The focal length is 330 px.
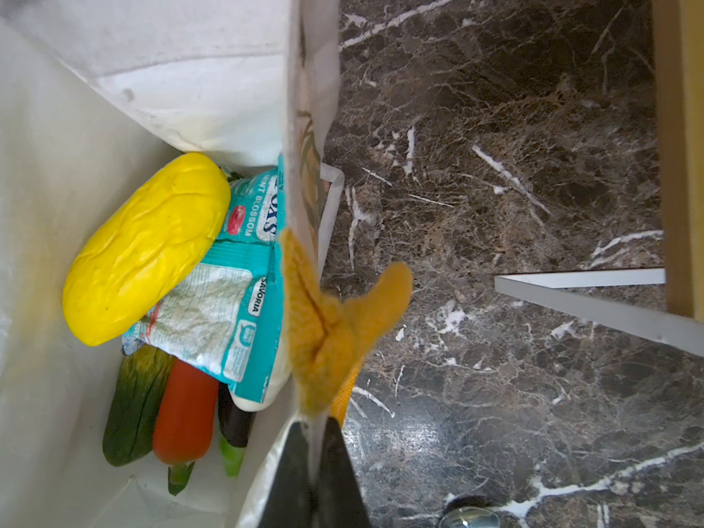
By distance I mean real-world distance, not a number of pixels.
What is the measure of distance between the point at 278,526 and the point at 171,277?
153 millimetres

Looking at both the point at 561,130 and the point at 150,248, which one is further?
the point at 561,130

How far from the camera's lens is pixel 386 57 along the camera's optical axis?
11.49 inches

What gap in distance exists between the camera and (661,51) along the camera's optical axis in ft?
0.467

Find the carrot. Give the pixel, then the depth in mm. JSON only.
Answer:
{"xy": [184, 411], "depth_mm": 229}

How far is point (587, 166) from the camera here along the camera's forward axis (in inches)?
11.81

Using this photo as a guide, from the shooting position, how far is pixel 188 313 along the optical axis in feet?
0.624

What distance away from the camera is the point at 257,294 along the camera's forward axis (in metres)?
0.182

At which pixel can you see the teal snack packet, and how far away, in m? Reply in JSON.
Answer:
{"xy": [217, 314], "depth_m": 0.186}

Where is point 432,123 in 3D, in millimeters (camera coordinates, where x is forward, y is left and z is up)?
(295, -70, 117)

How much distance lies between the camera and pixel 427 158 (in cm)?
29.6

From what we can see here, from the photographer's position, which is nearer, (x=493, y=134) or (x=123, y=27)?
(x=123, y=27)

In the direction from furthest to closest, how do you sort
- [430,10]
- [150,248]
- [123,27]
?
[430,10] → [150,248] → [123,27]

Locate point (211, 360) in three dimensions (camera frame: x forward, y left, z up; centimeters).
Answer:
(17.6, 7.9, -5.0)

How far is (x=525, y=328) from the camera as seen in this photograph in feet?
0.996

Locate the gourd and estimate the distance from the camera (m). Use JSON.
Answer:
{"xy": [134, 406], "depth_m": 0.233}

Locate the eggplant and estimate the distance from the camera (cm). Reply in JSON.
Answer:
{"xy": [234, 421], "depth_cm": 25.8}

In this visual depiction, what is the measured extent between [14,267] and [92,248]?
34 millimetres

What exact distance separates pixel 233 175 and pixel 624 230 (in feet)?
1.059

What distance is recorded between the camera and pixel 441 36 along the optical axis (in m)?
0.293

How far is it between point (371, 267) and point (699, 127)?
0.669ft
